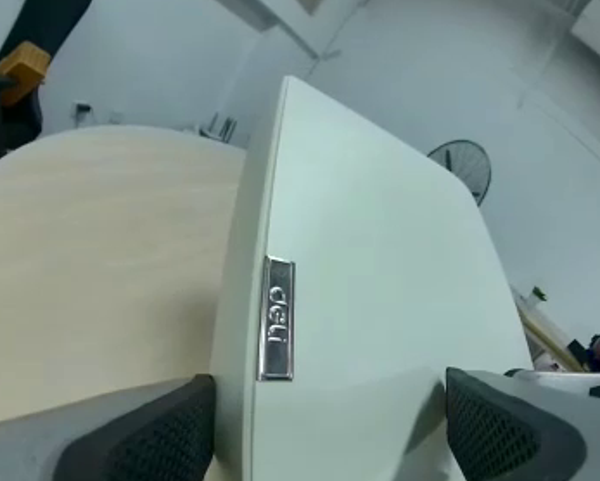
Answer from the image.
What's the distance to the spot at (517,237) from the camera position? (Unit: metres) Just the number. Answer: 1.770
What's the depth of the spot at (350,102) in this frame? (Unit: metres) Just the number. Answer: 2.206
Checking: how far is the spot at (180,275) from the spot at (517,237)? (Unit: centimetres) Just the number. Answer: 246.1
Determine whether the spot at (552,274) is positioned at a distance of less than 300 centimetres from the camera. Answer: Yes
